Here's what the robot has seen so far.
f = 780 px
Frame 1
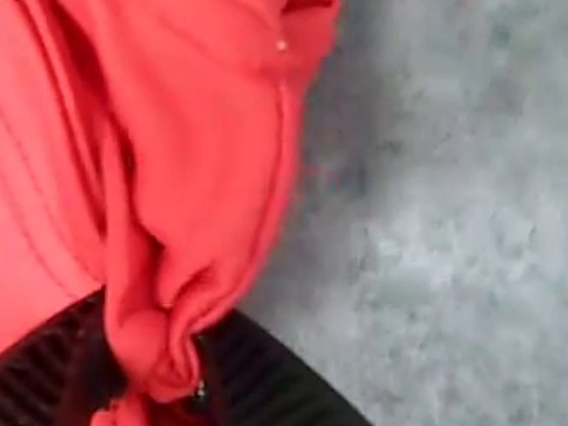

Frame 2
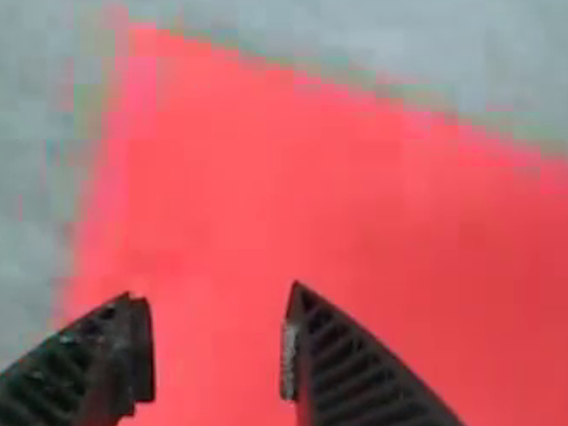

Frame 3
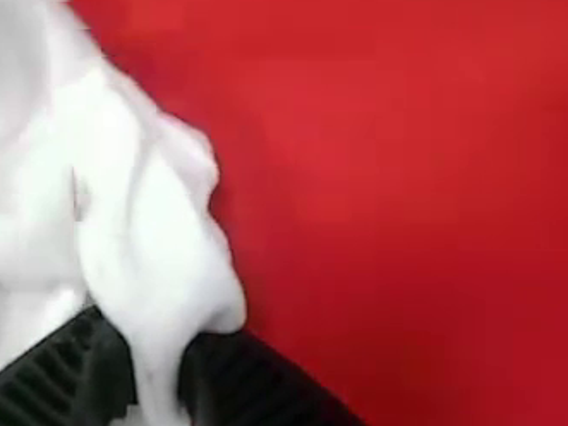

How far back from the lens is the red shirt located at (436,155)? 13.1 centimetres
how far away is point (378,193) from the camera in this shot 13.2 centimetres
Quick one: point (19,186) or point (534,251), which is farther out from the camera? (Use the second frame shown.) point (534,251)
